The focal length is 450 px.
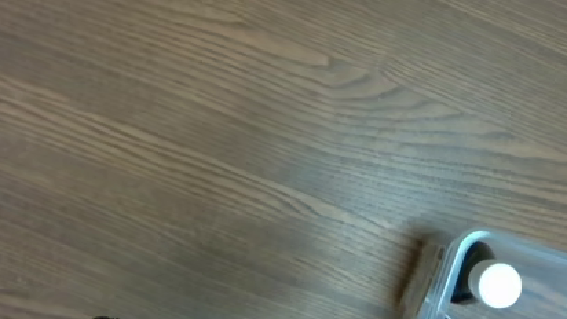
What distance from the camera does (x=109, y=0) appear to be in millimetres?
410

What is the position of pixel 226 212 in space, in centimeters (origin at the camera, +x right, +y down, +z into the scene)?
(-4.8, 4.6, 39.3)

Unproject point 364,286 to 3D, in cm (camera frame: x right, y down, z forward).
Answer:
(7.1, 11.3, 38.5)

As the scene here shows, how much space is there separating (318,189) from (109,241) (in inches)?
7.17

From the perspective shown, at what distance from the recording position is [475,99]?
399 millimetres

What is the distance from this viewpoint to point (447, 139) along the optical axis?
396 millimetres

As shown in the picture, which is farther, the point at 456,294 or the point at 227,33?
the point at 227,33

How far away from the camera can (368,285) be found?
385 mm

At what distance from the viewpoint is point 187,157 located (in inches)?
15.64

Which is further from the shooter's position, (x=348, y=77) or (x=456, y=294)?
(x=348, y=77)

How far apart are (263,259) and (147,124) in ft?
0.50

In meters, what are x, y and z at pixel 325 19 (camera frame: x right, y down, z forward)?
(0.039, -0.125, 0.407)

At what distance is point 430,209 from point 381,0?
196 mm

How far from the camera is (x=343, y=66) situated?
0.40m

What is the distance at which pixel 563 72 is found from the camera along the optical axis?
15.80 inches

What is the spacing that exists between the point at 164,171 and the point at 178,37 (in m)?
0.12

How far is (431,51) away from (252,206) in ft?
0.70

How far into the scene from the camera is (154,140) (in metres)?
0.40

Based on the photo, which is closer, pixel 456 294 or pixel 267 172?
pixel 456 294

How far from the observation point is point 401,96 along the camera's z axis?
40.0cm

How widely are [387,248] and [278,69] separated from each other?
0.19 meters
